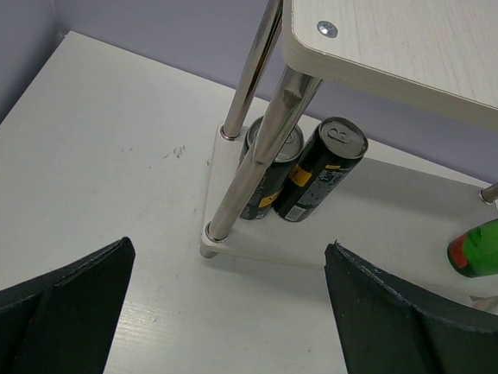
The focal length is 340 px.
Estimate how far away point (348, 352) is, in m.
0.117
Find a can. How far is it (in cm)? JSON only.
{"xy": [335, 148], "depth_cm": 33.4}
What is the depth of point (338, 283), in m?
0.129
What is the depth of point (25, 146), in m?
0.468
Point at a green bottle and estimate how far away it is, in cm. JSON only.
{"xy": [487, 250], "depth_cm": 44.7}
